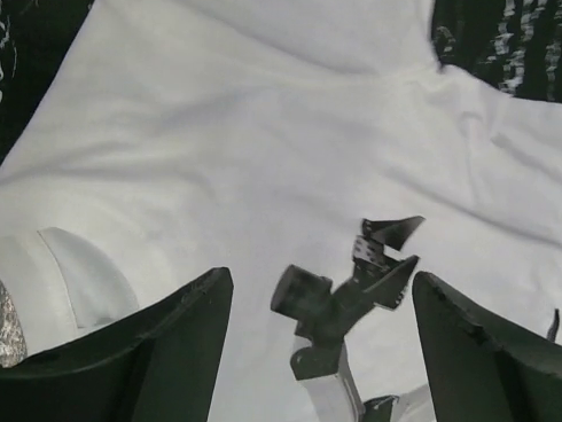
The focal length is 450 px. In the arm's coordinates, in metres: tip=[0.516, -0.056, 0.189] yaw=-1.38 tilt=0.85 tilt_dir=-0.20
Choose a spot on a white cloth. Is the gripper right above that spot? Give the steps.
White cloth: pixel (189, 146)
Going straight down, the gripper lands at: (223, 230)
Offset right in the image ≈ -0.022 m
Offset up in the image ≈ 0.055 m
Image right, in the arm's axes = (cos(yaw), sin(yaw)) = (cos(-1.38), sin(-1.38)) = (0.190, -0.982)
Image up, in the arm's axes = (-sin(yaw), cos(yaw)) = (0.982, 0.190)
Move = offset right × image right + offset up × image up = -0.022 × (0.190, -0.982) + 0.055 × (0.982, 0.190) = (0.050, 0.032) m
New position = tip + move = (0.516, -0.056) + (0.050, 0.032) = (0.566, -0.024) m
Distance to move = √(0.050² + 0.032²) = 0.059 m
Lined up (within 0.02 m)? 0.059 ≥ 0.02, so no
